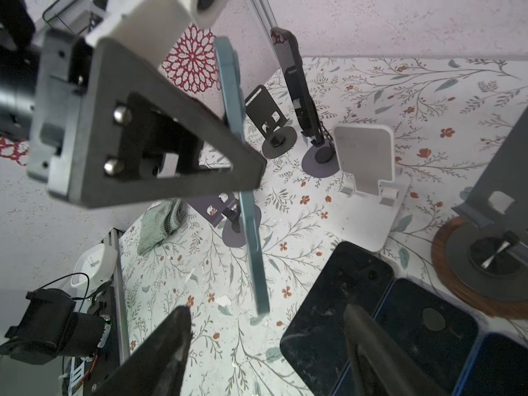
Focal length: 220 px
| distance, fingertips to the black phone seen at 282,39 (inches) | 10.7 |
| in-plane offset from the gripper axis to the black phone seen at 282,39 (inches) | right 0.8, up 4.7 |
